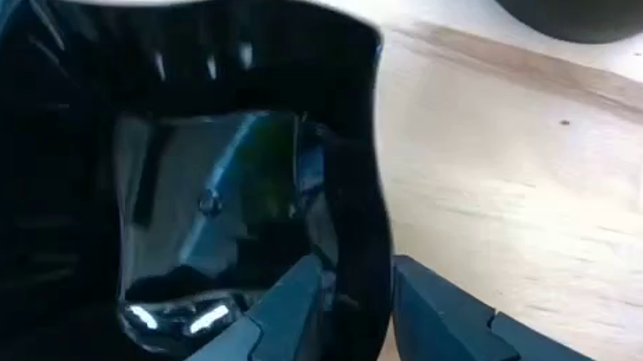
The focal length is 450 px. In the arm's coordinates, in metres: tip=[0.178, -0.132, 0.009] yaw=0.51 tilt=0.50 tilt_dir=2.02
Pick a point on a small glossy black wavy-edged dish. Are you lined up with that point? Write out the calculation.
Small glossy black wavy-edged dish: at (175, 122)
Going straight down, the gripper lands at: (363, 279)
Offset right in the picture: about -0.052 m
Offset up in the picture: about 0.044 m
Picture right, in the arm's axes = (cos(yaw), sin(yaw)) = (cos(0.51), sin(0.51)) = (0.873, 0.488)
Picture up, in the arm's axes = (-sin(yaw), cos(yaw)) = (-0.488, 0.873)
Move = offset right * picture right + offset up * picture up = -0.052 * (0.873, 0.488) + 0.044 * (-0.488, 0.873) = (-0.067, 0.013) m
Goal = tip + move = (0.178, -0.132) + (-0.067, 0.013) = (0.111, -0.119) m
Length of the move = sqrt((-0.067)^2 + 0.013^2) = 0.068 m
Lined up (within 0.02 m)? 0.068 >= 0.02, so no
